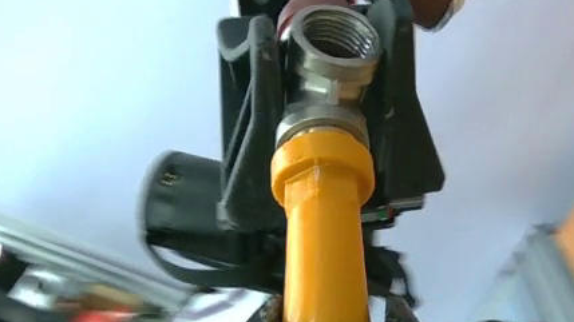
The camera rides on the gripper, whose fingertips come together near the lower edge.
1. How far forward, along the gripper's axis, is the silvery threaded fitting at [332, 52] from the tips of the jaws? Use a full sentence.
The along-axis distance from the fingertips to the silvery threaded fitting at [332, 52] works out to 7.0cm.
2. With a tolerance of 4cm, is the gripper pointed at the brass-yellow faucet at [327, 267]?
Yes
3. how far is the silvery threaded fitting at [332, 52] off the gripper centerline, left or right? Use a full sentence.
The horizontal offset in the image from the tool tip to the silvery threaded fitting at [332, 52] is 0.3cm left.
